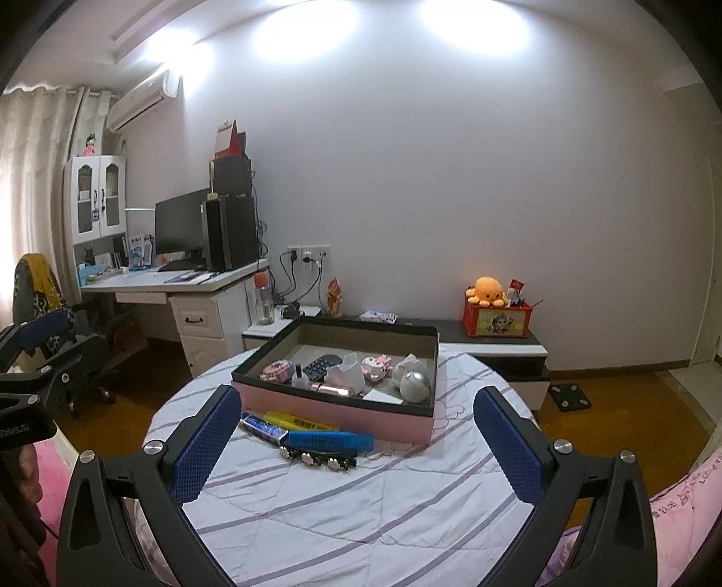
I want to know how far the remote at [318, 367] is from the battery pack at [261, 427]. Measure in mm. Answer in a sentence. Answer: It's about 148 mm.
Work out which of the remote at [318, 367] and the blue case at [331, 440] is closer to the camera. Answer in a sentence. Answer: The blue case is in front.
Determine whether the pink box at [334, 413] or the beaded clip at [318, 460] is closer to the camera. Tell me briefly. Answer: The beaded clip.
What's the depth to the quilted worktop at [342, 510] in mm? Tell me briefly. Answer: Looks like 218 mm.
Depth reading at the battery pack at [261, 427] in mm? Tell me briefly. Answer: Roughly 316 mm.
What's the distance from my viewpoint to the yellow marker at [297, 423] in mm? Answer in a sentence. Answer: Its depth is about 326 mm.
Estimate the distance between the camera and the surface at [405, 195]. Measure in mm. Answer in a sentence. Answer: That's 1296 mm.
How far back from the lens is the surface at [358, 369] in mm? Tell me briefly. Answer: Roughly 391 mm.
